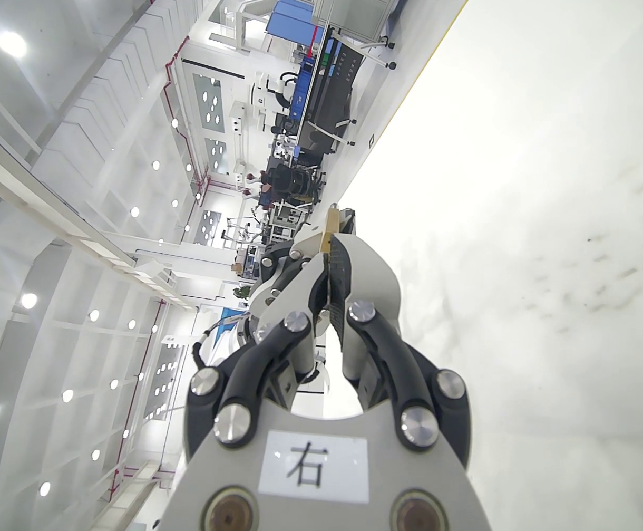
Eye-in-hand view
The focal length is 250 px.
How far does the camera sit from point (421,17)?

I'd estimate 1.87 m.

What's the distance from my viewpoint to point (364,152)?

2.78 m, roughly.

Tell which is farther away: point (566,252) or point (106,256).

Point (106,256) is farther.

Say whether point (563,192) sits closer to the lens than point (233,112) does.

Yes

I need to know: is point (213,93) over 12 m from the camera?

No

